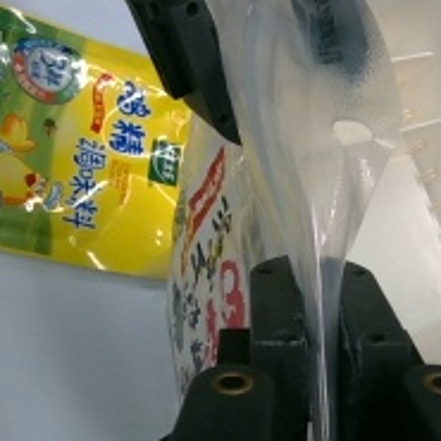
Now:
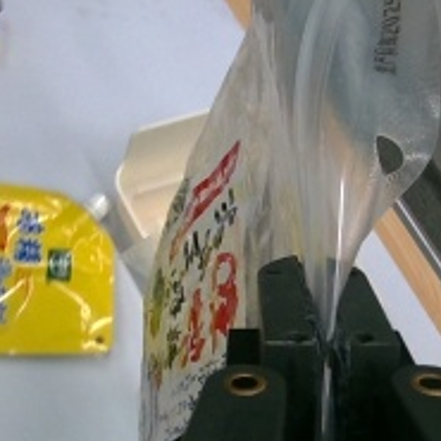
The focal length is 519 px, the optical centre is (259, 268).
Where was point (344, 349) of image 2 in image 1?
on the gripper
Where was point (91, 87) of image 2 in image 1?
out of view
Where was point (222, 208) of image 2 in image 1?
moved
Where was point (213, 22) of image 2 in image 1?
out of view
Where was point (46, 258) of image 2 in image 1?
[149, 151]
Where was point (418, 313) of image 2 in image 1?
out of view
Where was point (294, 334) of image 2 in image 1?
on the gripper
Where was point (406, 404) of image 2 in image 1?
on the gripper
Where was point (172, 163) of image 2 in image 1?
hidden
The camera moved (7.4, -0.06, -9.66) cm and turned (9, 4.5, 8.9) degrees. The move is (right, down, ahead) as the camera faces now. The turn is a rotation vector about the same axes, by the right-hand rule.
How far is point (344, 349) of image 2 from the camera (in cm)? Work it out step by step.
Match in image 1: it moves with the camera, so can't triangulate
Depth by eye ≈ 8.1 cm
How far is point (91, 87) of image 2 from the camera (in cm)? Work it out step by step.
Match in image 1: out of view, so can't triangulate
Depth by eye ≈ 52.5 cm
